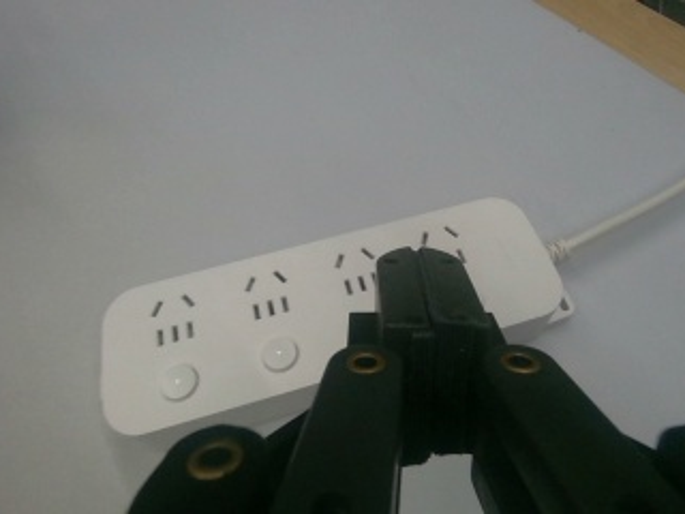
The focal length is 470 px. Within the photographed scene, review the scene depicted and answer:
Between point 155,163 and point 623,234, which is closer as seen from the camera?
point 623,234

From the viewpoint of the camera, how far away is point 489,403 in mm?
69

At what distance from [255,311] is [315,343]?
3.1cm

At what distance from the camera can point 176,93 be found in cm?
32.9

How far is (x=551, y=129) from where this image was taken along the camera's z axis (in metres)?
0.29

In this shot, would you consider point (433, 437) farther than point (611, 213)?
No

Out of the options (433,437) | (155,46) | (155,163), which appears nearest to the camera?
(433,437)

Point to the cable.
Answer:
(660, 200)

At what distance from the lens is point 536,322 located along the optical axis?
0.20 m

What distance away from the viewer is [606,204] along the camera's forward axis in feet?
0.86

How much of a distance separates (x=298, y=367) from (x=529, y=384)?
0.14 meters

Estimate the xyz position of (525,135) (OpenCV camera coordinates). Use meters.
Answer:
(0.118, -0.078, 0.294)

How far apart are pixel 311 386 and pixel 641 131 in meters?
0.27

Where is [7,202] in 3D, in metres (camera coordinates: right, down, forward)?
(-0.200, -0.033, 0.287)

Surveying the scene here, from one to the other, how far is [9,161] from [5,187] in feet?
0.07

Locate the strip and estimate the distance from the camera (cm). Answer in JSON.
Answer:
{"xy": [236, 322], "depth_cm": 20.5}

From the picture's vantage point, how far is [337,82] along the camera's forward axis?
32.8 centimetres

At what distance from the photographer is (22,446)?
214 millimetres

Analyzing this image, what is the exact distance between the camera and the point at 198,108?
321 mm
